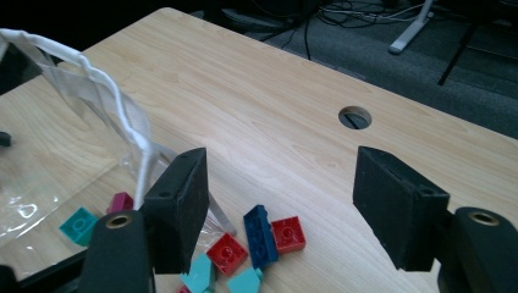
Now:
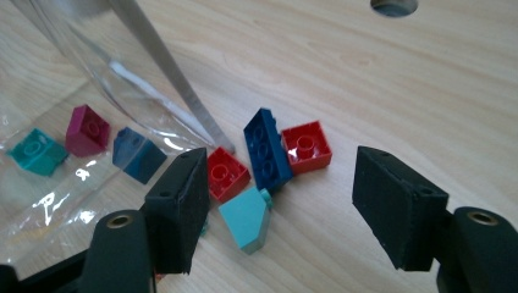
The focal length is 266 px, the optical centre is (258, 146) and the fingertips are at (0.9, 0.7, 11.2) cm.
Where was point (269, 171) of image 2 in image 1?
[261, 253]
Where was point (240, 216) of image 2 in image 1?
[241, 289]
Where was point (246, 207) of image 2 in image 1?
[245, 281]
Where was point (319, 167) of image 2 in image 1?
[297, 250]
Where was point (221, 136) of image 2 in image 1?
[227, 223]
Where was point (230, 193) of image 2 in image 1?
[233, 269]
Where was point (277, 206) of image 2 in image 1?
[267, 280]
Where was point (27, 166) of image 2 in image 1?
[76, 240]
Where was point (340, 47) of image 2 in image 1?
[315, 150]
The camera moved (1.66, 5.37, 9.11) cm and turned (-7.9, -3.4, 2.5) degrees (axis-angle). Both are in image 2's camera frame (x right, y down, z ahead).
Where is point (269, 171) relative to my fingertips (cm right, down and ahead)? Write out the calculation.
Same point in image 1: (261, 253)
Lens distortion: small
Corrected for the turn = (261, 253) rotated by (7.9, 3.4, -2.5) degrees = (280, 212)
Parallax in y = 212 − 171 = 41 px
Pixels from centre = 212 − 146 = 66 px
Depth = (focal length × move down − pixels from centre × move ahead) / parallax = (266 × 5.37 − 66 × 9.11) / 41 = (1428.42 − 601.26) / 41 = 827.16 / 41 = 20.2 cm
Right of the camera = (x − centre x) × depth / focal length = (269 − 258) × 20.2 / 266 = 0.8 cm
Down from the camera = (y − centre y) × depth / focal length = (171 − 146) × 20.2 / 266 = 1.9 cm
From the fingertips = (right, down, depth) − fingertips = (0.8, 1.9, 20.2) − (0.9, 0.7, 11.2) = (-0.1, 1.2, 9.0) cm
Between the fingers? no
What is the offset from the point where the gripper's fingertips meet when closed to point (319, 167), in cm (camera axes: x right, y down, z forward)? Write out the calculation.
Same point in image 1: (297, 250)
Lens distortion: small
Corrected for the turn = (297, 250) rotated by (7.9, 3.4, -2.5) degrees = (315, 208)
Parallax in y = 208 − 167 = 41 px
Pixels from centre = 208 − 146 = 62 px
Depth = (focal length × move down − pixels from centre × move ahead) / parallax = (266 × 5.37 − 62 × 9.11) / 41 = (1428.42 − 564.82) / 41 = 863.6 / 41 = 21.1 cm
Right of the camera = (x − centre x) × depth / focal length = (319 − 258) × 21.1 / 266 = 4.8 cm
Down from the camera = (y − centre y) × depth / focal length = (167 − 146) × 21.1 / 266 = 1.7 cm
From the fingertips = (right, down, depth) − fingertips = (4.8, 1.7, 21.1) − (0.9, 0.7, 11.2) = (3.9, 1.0, 9.9) cm
Between the fingers? no
